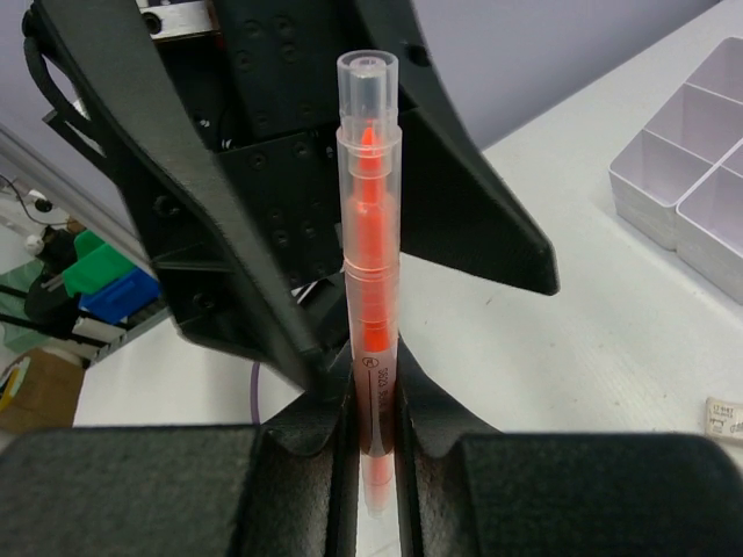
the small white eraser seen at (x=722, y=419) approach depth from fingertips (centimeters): 7
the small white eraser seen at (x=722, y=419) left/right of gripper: right
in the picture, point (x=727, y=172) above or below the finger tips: above
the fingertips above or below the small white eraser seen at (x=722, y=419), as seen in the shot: above
